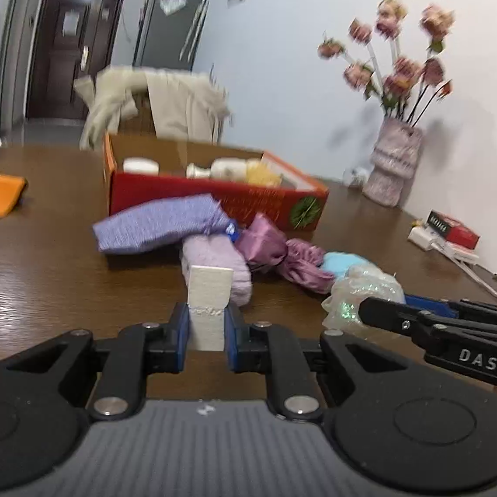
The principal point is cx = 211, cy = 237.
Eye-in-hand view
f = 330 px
**What translation vector, in mm, points from the camera to the purple knit pouch? Axes: x right, y down, z forward.**
(-48, -7, 331)

**Provide the 3D position vector of the white charger in the camera's frame, axes x right, y down, z forward, in mm.**
(451, 17, 560)

